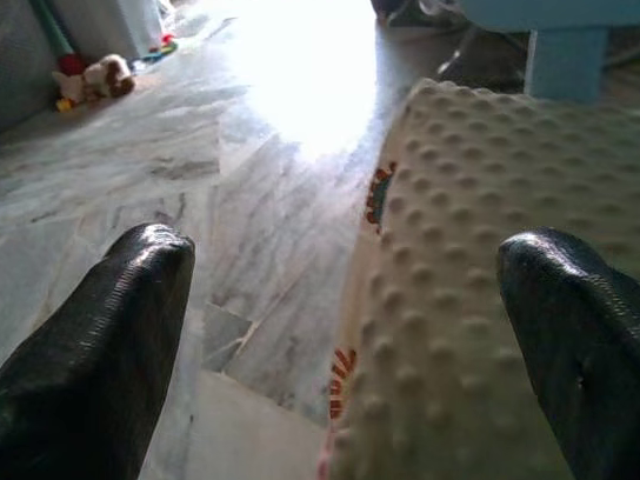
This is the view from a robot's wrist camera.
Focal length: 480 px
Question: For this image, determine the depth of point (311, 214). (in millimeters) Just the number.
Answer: 935

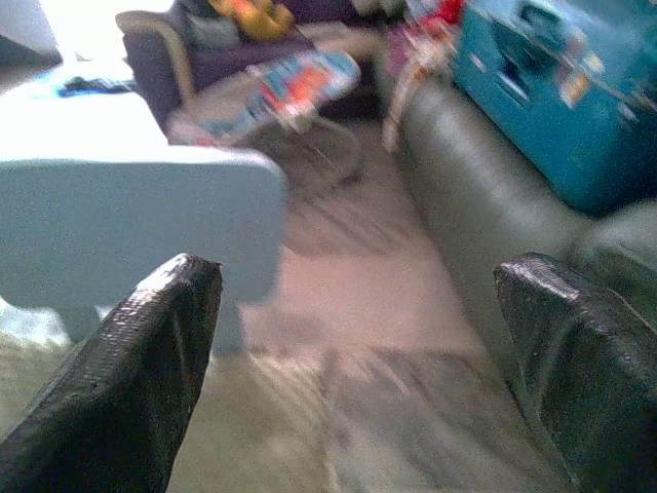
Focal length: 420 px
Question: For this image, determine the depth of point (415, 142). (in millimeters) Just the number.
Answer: 1110

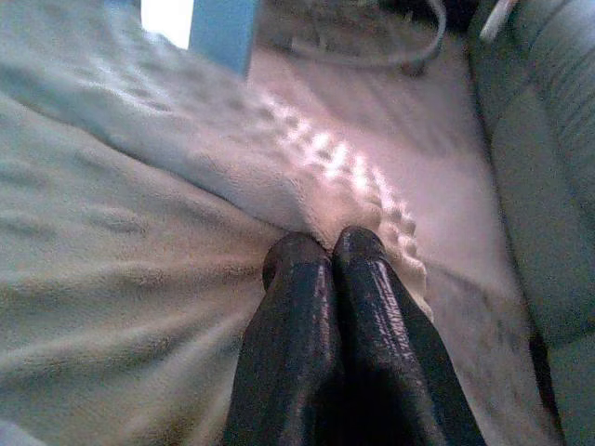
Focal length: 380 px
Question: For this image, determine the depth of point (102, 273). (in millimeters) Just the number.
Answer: 88

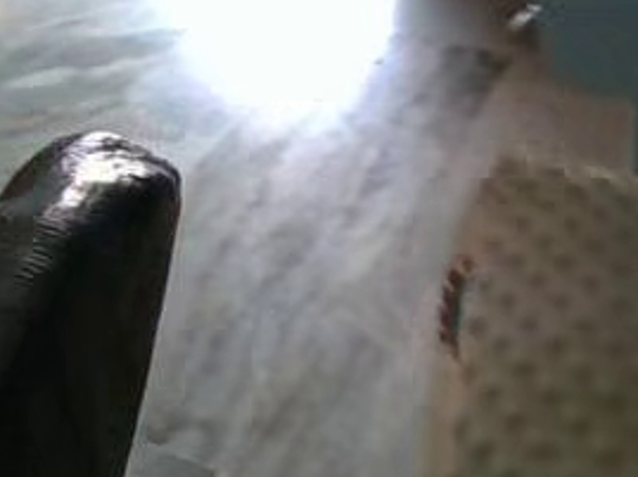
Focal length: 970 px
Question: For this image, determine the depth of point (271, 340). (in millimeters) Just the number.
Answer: 1066

